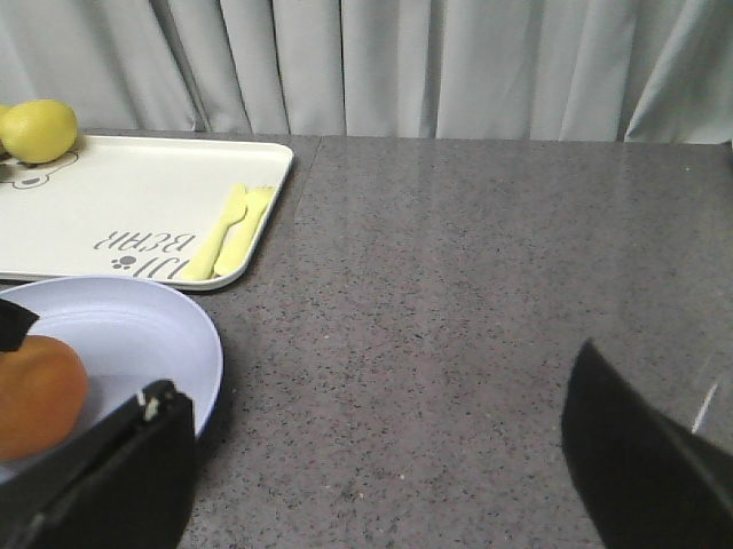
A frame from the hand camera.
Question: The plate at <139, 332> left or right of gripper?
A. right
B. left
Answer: B

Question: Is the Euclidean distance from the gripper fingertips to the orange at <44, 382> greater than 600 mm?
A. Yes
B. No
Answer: B

